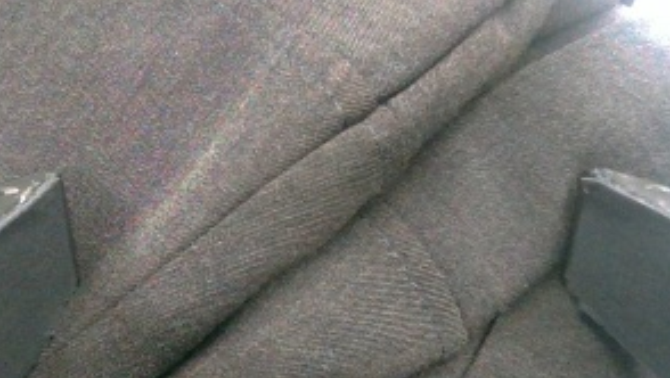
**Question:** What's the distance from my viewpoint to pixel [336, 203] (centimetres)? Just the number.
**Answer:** 9.1

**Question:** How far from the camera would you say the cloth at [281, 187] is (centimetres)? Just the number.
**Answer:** 9.0

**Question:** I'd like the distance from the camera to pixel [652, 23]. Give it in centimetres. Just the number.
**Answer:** 11.2

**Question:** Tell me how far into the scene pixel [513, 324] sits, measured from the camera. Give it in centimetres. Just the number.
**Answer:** 9.8

